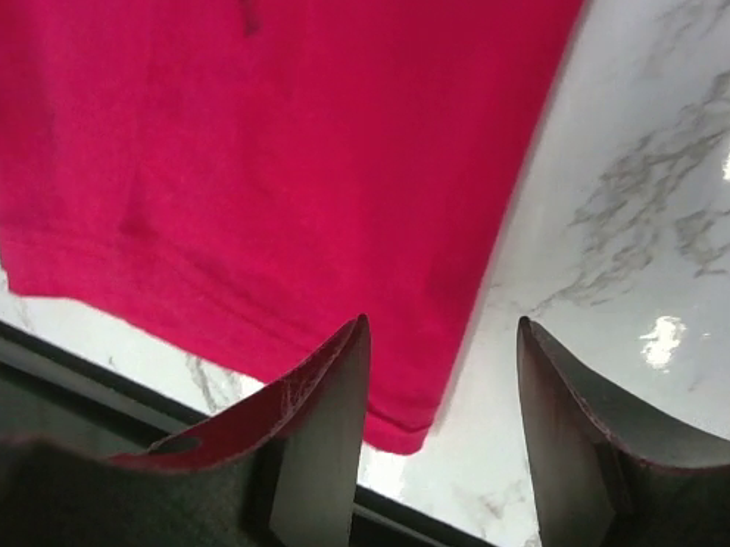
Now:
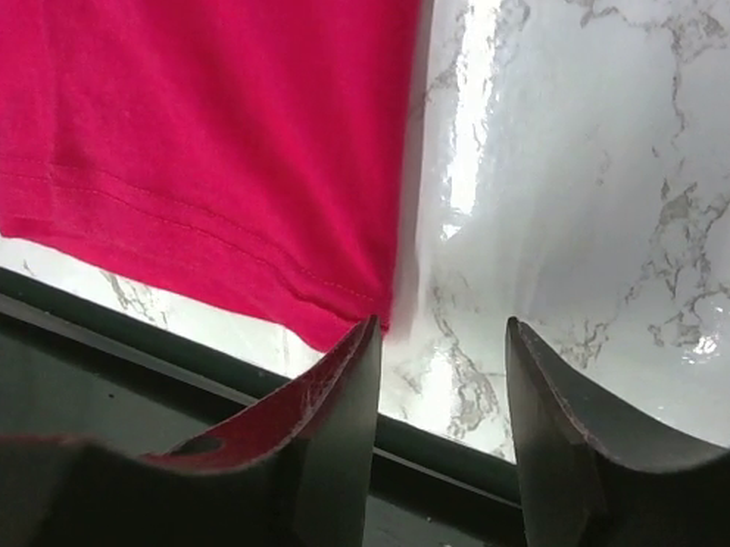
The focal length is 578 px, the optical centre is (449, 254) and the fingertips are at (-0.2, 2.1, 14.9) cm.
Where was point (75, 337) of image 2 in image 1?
[139, 415]
